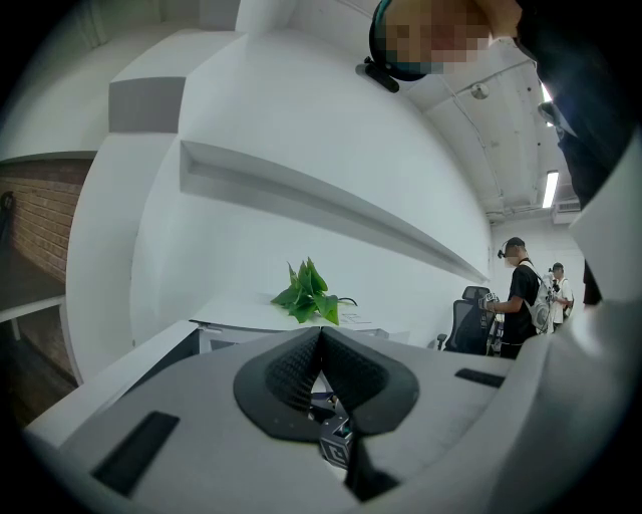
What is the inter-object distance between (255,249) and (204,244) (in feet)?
0.717

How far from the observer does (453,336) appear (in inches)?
49.74

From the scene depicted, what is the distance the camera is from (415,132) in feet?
3.385

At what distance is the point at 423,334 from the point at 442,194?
54.69 inches

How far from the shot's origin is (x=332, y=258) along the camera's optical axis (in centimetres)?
80.2

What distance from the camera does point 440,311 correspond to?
4.677 ft

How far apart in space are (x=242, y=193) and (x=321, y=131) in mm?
470

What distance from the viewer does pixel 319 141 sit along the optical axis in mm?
592

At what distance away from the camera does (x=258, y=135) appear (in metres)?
0.476

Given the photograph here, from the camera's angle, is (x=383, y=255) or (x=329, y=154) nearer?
(x=329, y=154)

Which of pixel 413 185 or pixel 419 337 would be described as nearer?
pixel 413 185

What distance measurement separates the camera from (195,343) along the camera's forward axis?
145 millimetres

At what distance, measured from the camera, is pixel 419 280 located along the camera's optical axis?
1.182m

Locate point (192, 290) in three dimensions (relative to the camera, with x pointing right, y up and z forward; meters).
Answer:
(-0.534, -0.149, 0.504)

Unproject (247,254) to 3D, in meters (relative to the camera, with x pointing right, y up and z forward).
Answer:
(-0.320, 0.001, 0.613)

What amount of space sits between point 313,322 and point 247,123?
2.402 ft

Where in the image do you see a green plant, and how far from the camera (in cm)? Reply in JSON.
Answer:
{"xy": [310, 293], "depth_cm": 31.1}

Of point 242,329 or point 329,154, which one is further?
point 329,154
